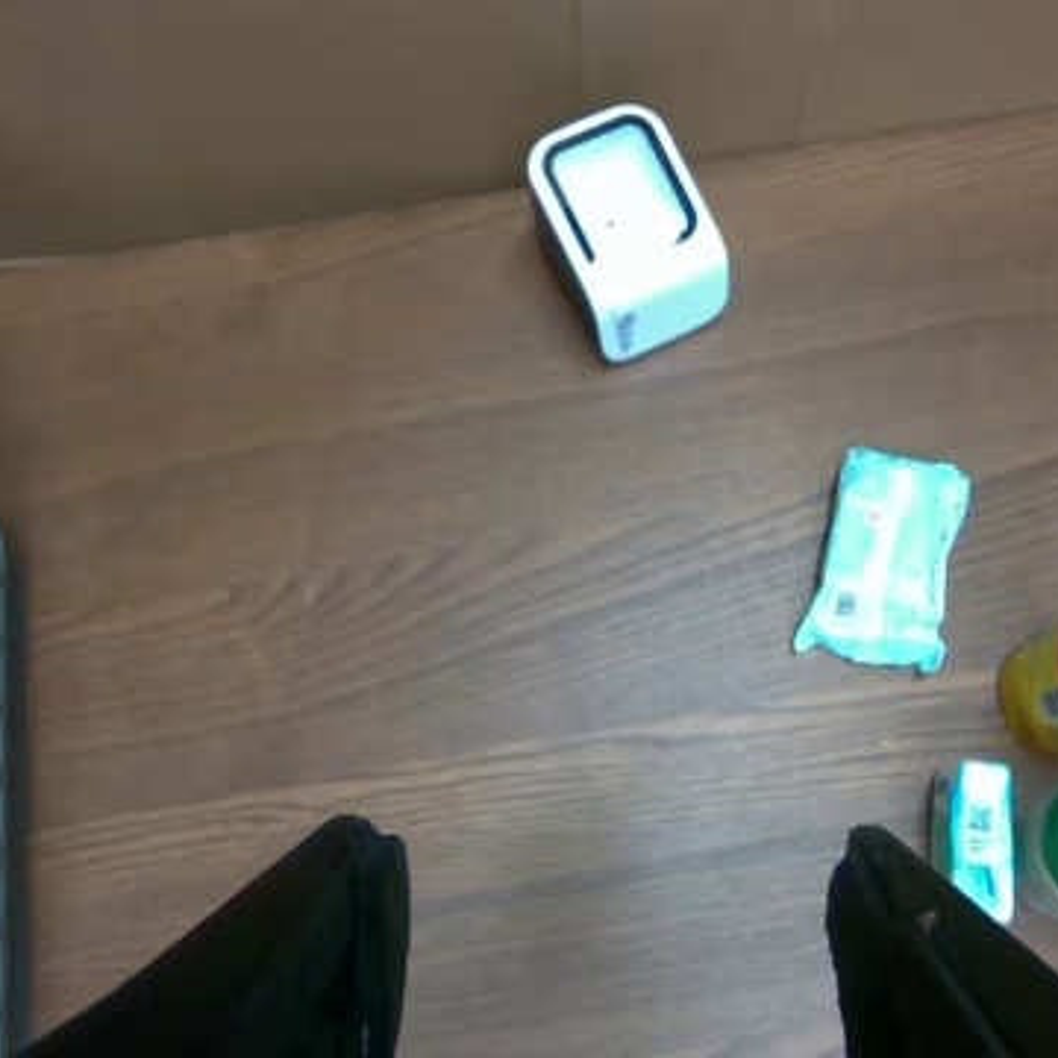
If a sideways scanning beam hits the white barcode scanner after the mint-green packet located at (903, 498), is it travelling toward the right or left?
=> left
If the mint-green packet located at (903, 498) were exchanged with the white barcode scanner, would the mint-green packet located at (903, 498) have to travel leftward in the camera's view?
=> yes
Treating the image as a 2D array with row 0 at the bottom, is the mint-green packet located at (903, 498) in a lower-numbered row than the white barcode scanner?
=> yes
